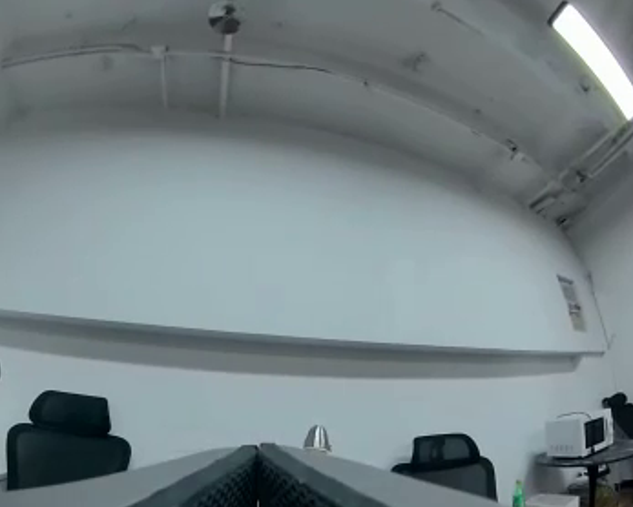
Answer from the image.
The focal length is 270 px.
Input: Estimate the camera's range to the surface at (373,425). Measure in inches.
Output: ~48.7 in
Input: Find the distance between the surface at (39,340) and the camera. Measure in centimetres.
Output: ~86.0 cm
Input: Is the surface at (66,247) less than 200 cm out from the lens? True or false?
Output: true
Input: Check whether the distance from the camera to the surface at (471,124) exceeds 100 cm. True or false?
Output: true
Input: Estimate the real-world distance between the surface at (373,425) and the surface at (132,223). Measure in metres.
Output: ~1.632 m
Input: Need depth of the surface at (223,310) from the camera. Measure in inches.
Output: ~45.6 in
